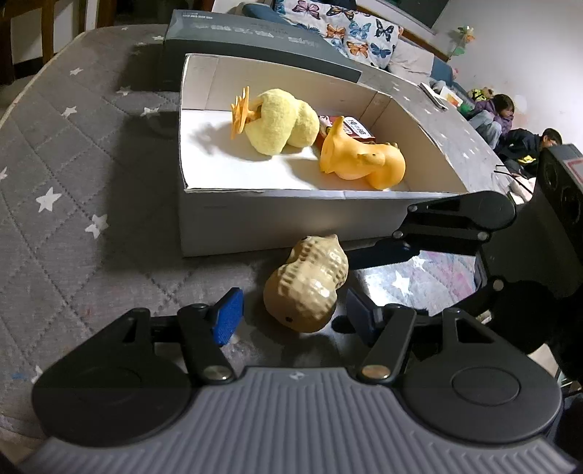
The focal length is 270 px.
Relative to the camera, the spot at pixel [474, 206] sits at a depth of 0.166 m.
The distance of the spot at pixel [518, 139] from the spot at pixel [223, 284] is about 2.686 m.
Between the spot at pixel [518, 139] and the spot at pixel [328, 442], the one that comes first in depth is the spot at pixel [328, 442].
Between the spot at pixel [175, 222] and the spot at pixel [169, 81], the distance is 0.201 m.
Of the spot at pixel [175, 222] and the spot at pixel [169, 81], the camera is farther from the spot at pixel [169, 81].
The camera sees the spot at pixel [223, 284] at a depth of 0.178 m.
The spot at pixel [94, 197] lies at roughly 0.174 m from the camera.
